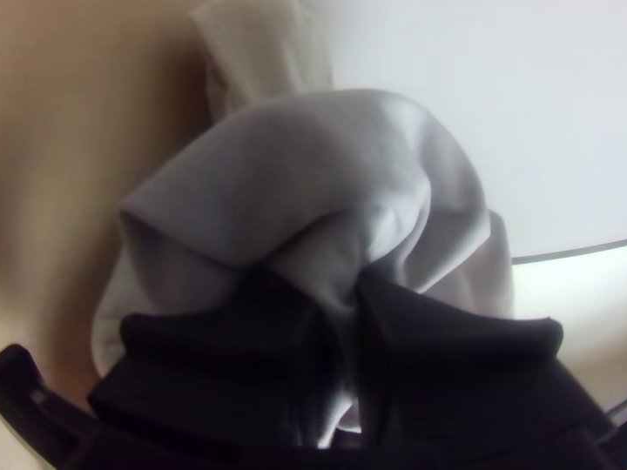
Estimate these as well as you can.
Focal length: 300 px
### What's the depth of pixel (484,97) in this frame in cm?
29

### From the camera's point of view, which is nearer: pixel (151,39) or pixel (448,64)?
pixel (151,39)

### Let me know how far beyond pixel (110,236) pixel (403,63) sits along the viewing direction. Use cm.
21

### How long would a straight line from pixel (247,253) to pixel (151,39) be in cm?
10

